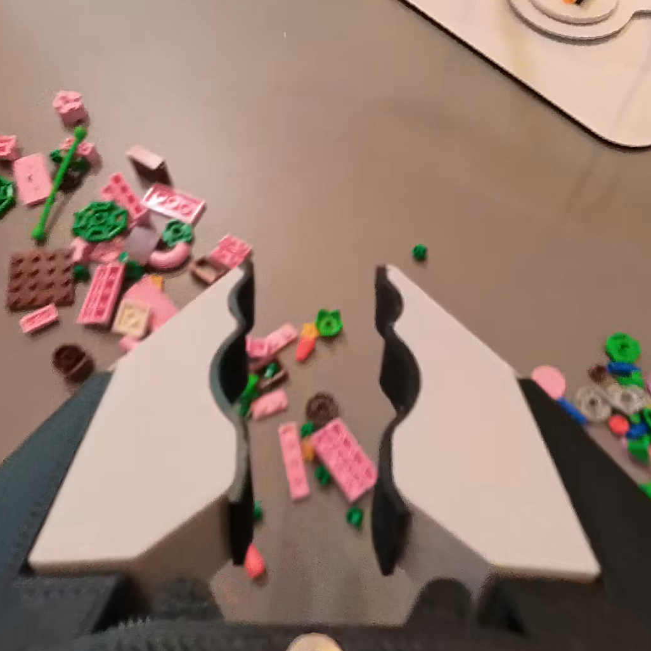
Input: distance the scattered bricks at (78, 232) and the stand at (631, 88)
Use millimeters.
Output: Straight line: 341 mm.
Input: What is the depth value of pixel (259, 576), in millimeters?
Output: Depth: 214 mm.
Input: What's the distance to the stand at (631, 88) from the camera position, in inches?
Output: The depth is 12.7 in.
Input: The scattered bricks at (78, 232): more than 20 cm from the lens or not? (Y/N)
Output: Y
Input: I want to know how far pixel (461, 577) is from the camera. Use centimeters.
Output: It's 6.7 cm away.
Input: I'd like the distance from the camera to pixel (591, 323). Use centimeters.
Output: Estimated at 26.4 cm.
